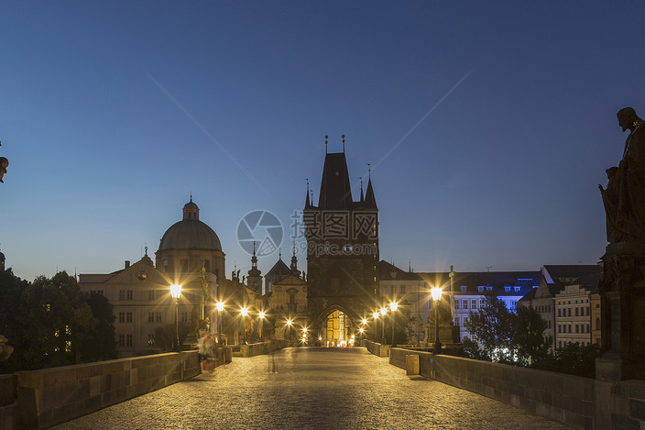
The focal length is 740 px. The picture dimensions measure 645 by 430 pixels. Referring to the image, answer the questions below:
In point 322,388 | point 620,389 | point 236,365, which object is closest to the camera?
point 620,389

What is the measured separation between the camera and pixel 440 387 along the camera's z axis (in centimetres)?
1843

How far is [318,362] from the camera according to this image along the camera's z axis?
33279mm

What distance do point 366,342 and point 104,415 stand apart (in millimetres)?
50401

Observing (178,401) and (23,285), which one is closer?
(178,401)

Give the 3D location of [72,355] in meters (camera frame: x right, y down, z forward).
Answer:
(-24.52, 13.77, 72.26)

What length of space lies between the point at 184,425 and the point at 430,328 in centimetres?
1972

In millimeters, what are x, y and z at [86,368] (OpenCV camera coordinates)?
(-4011, 2601, 12508)

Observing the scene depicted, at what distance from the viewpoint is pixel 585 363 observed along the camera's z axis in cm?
2677

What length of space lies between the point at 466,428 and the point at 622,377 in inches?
94.4

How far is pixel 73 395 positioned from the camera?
38.2 ft

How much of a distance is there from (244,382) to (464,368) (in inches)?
236

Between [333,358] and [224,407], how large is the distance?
972 inches

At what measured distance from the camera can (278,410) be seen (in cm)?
1296

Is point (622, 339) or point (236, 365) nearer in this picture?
point (622, 339)

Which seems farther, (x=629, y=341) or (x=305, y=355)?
(x=305, y=355)

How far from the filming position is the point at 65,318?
70790 mm

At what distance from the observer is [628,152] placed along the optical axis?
10.1m

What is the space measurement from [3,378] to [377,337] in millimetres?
62205

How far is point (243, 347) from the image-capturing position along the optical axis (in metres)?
40.4

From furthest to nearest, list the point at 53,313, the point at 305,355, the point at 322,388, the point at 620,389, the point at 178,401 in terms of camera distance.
1. the point at 53,313
2. the point at 305,355
3. the point at 322,388
4. the point at 178,401
5. the point at 620,389

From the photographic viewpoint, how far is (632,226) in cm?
982

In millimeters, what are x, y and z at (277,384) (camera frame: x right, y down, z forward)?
(-1170, 4373, 19061)
